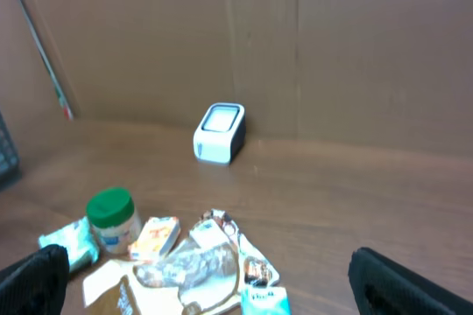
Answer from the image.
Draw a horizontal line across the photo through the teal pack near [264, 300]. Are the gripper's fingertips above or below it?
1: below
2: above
2
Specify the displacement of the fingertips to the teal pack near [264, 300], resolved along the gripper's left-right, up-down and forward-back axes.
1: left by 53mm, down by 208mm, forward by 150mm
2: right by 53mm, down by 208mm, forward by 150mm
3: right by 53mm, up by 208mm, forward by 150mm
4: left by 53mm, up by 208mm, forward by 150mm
2
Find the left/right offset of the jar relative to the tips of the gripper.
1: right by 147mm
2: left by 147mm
2
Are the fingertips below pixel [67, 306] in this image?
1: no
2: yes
1
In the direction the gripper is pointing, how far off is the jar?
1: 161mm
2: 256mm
2
